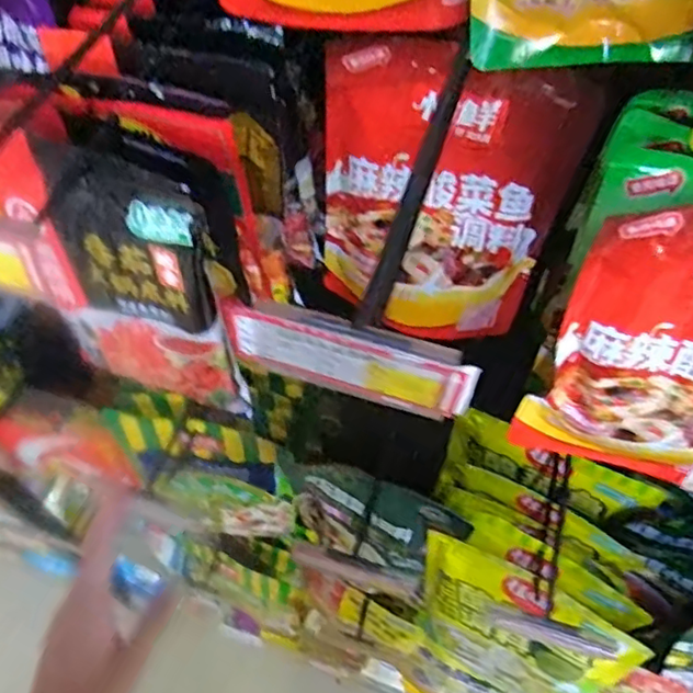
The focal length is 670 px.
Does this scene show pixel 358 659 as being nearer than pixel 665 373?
No

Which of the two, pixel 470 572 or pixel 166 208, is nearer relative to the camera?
pixel 166 208

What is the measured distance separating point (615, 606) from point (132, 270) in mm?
489

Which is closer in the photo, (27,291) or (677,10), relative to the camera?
(27,291)

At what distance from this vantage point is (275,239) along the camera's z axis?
0.504 m

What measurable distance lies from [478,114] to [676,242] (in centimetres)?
15.4

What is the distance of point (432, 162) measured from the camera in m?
0.480

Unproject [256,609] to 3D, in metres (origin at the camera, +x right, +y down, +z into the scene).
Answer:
(-0.135, 0.391, 0.999)

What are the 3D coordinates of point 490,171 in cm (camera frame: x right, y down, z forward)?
(10.2, -12.4, 47.5)

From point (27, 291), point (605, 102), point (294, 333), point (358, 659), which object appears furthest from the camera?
point (358, 659)

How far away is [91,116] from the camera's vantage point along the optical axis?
0.391 metres

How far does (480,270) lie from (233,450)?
11.81 inches

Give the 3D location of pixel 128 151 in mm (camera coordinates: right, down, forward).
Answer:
(-124, -111, 381)

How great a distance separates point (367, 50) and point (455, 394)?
0.895 ft

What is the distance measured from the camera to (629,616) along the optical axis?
589 millimetres

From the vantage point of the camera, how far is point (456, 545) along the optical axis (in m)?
0.617

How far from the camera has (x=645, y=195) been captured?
15.47 inches

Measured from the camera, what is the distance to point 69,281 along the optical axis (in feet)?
1.479

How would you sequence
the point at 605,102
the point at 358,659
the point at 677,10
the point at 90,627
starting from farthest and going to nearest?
the point at 358,659 → the point at 90,627 → the point at 605,102 → the point at 677,10

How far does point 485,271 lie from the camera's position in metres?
0.535

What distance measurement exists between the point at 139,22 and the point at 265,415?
354mm

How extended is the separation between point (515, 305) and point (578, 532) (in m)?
0.229

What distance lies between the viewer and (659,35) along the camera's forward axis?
1.143 feet
